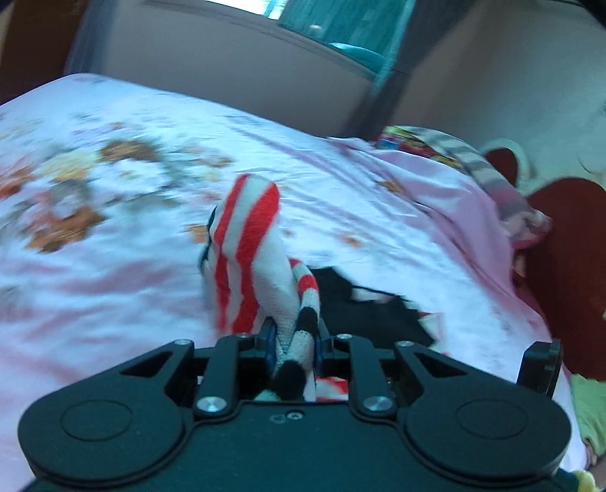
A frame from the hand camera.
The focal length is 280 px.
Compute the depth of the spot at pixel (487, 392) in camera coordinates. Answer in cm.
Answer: 5.5
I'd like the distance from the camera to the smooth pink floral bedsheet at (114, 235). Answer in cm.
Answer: 28.8
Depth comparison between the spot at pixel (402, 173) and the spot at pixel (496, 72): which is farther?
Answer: spot at pixel (496, 72)
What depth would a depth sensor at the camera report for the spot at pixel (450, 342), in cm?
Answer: 41.5
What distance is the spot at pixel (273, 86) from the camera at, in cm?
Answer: 149.2
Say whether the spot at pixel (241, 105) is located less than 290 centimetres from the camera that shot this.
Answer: yes
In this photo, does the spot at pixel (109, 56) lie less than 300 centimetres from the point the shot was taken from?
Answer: yes
